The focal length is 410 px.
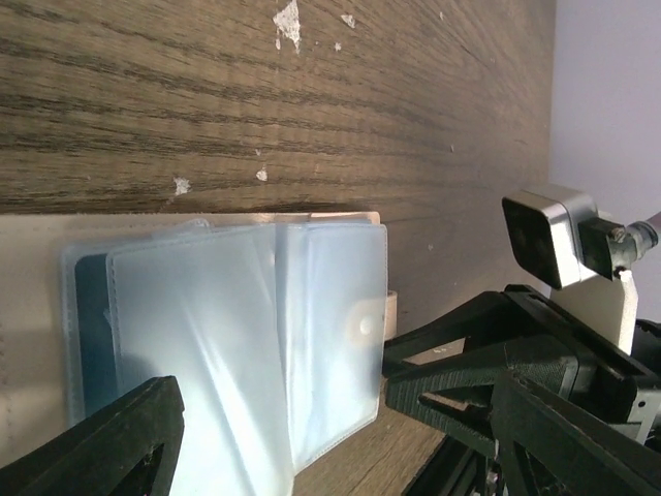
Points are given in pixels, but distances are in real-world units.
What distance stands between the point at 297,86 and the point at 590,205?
0.13 m

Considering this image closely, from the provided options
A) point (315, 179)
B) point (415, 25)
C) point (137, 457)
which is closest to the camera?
point (137, 457)

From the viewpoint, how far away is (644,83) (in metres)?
0.60

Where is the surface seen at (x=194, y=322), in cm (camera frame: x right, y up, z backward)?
(-3.7, -1.9, -10.7)

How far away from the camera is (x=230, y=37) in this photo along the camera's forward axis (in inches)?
5.05

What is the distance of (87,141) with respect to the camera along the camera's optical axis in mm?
96

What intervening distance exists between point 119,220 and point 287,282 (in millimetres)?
57

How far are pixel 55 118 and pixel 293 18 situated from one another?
96 mm

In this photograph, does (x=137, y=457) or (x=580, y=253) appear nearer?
(x=137, y=457)

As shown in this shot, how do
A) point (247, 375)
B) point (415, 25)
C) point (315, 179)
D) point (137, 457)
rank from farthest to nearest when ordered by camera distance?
point (415, 25)
point (315, 179)
point (247, 375)
point (137, 457)

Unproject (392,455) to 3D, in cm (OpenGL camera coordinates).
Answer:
(3.6, -12.5, -24.7)

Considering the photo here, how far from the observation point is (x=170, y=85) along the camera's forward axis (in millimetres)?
113

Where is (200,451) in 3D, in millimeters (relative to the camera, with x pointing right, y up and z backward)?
(-37, -55, -112)

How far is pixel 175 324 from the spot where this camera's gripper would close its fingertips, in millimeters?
45

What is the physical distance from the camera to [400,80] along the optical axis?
222 millimetres

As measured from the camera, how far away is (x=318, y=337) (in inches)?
6.19

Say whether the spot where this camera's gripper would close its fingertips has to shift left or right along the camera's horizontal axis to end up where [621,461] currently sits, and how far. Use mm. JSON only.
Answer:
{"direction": "right", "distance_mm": 39}

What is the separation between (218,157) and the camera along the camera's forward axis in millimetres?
127

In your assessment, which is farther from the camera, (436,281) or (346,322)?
(436,281)

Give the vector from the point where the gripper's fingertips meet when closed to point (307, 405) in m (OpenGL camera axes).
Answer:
(-0.011, -0.024, -0.060)

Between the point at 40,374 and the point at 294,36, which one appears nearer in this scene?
the point at 40,374

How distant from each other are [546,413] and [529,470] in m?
0.02

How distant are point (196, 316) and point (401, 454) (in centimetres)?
20.3

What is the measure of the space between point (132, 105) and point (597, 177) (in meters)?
0.73

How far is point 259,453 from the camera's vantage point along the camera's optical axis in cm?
13.1

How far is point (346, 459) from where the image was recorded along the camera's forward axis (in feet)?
0.66

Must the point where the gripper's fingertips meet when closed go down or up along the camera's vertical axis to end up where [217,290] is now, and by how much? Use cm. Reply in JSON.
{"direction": "up", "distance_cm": 2.4}
